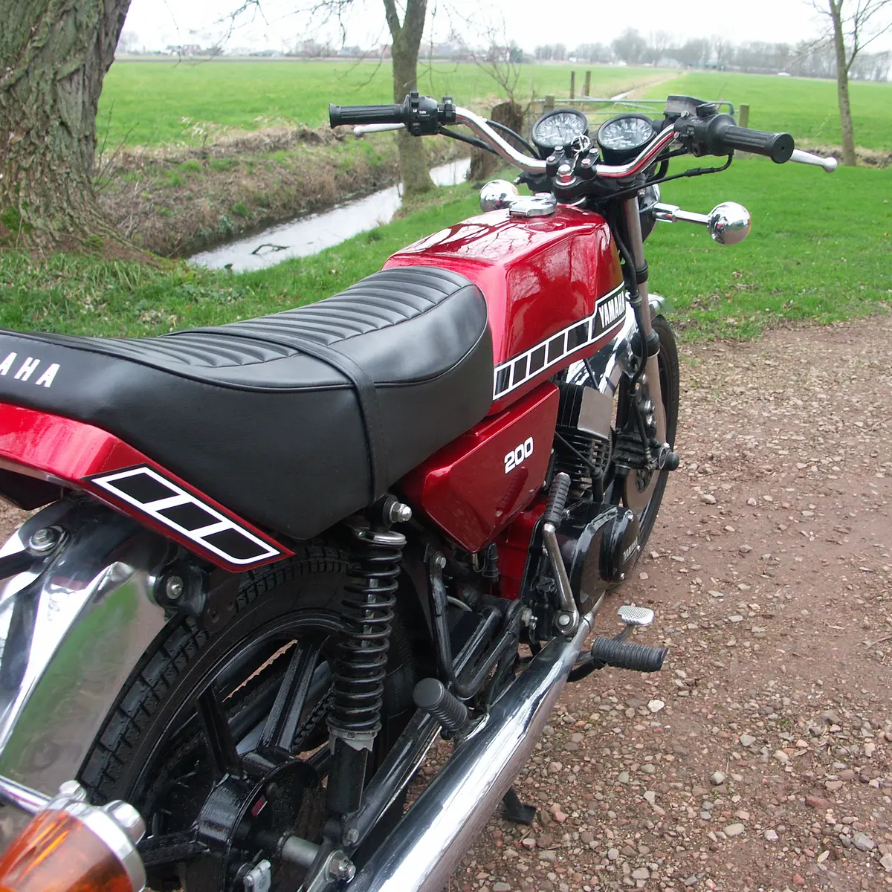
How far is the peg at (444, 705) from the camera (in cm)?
111.4
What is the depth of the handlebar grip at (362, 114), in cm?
152.9
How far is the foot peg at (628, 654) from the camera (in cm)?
135.5
